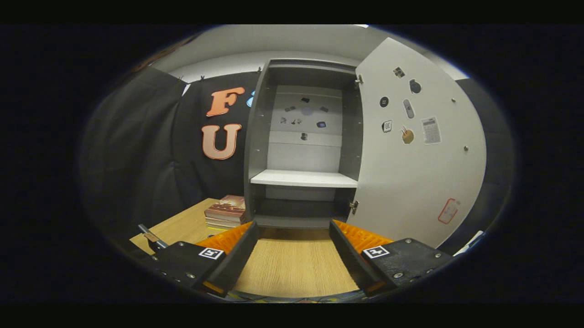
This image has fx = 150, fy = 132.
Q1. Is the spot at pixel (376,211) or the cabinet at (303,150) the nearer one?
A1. spot at pixel (376,211)

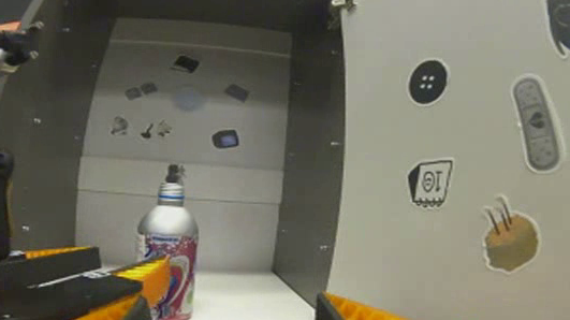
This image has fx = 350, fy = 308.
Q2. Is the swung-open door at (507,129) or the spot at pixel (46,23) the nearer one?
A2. swung-open door at (507,129)

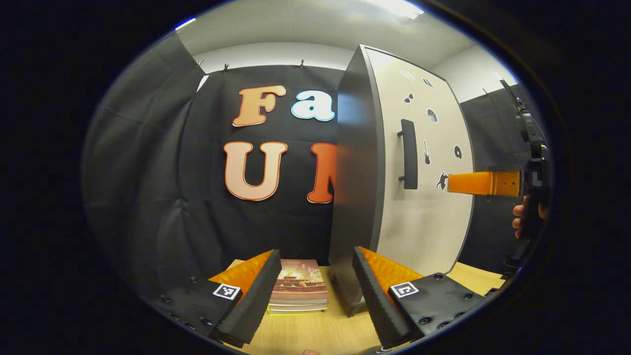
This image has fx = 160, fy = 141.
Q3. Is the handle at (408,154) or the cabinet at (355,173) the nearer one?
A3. handle

